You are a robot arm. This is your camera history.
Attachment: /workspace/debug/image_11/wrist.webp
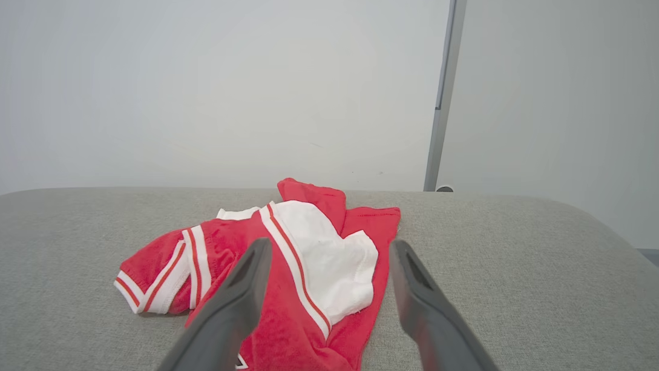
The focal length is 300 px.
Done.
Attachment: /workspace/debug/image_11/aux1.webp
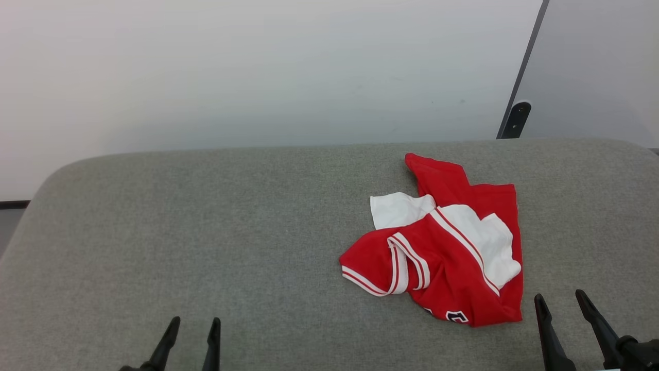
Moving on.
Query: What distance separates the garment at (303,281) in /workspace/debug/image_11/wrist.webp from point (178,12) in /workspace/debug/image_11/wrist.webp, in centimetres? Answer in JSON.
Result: {"result_cm": 59.9}
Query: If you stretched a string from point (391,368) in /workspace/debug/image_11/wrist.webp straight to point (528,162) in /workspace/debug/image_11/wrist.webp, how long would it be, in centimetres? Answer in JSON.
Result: {"result_cm": 63.0}
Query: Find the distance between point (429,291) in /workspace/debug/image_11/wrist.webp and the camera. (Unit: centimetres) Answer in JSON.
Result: {"result_cm": 8.1}
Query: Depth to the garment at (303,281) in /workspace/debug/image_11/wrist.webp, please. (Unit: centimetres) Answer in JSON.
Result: {"result_cm": 23.9}
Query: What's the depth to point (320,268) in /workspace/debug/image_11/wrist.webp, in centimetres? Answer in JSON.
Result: {"result_cm": 25.8}
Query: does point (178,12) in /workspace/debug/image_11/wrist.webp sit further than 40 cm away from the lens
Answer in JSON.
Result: {"result": true}
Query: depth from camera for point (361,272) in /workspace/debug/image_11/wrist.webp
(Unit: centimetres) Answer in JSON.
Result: {"result_cm": 28.3}
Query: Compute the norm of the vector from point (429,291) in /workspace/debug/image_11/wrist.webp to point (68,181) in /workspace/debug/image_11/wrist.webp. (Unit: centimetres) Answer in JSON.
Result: {"result_cm": 98.8}
